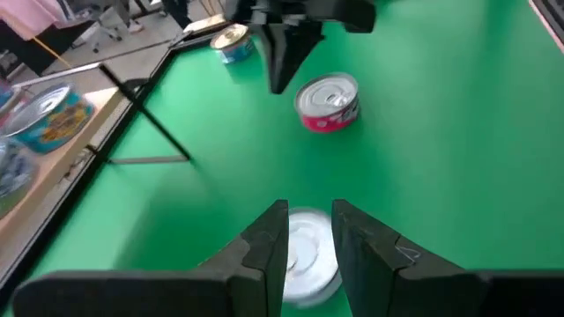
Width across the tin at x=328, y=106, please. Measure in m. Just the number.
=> 0.077
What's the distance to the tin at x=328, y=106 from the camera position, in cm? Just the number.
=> 36.4
